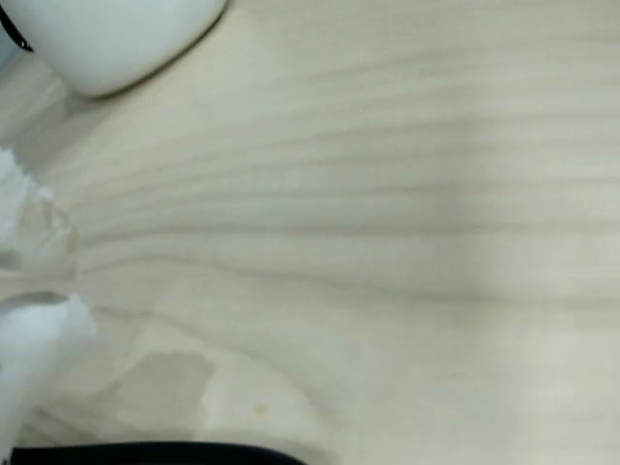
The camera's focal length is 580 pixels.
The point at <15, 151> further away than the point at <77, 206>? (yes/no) yes
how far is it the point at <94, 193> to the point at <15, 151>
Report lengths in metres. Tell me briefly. Around 0.115 m, point to point.
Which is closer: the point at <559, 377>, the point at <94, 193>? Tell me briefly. The point at <559, 377> is closer to the camera.
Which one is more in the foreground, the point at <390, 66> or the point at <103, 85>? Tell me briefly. The point at <390, 66> is closest.
